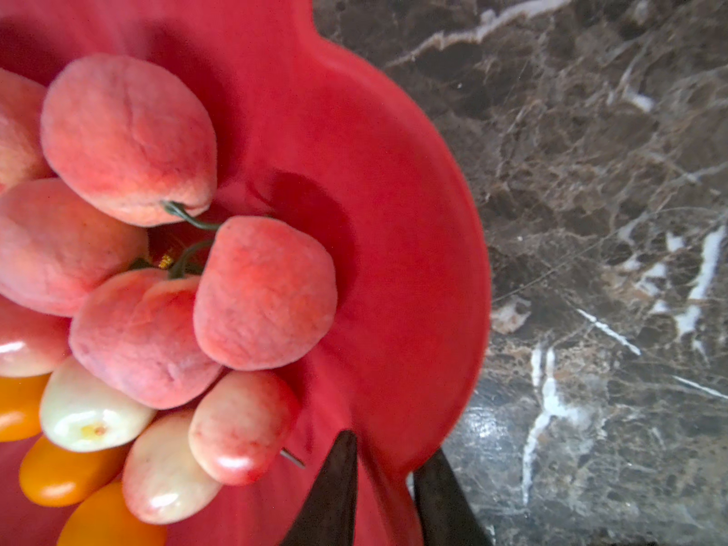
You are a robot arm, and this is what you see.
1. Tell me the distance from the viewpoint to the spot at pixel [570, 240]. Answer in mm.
111 mm.
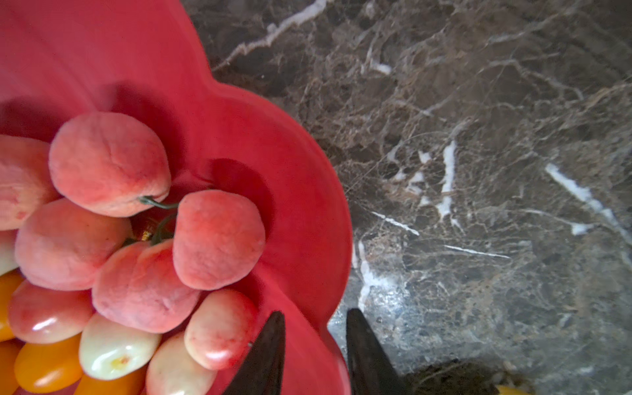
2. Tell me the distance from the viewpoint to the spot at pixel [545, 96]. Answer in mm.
115 mm.
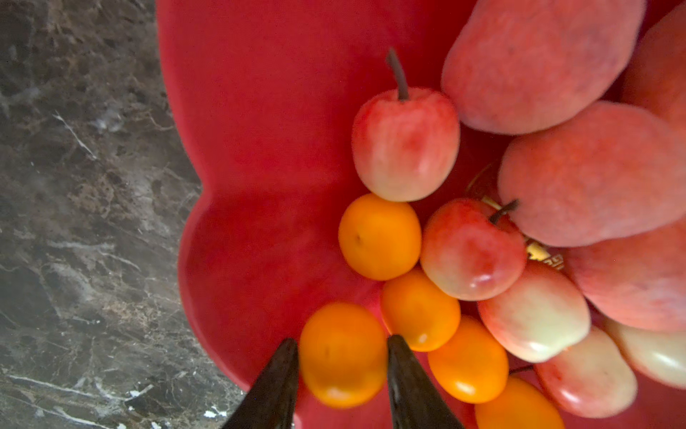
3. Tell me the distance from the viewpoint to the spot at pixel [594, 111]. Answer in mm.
66 mm.
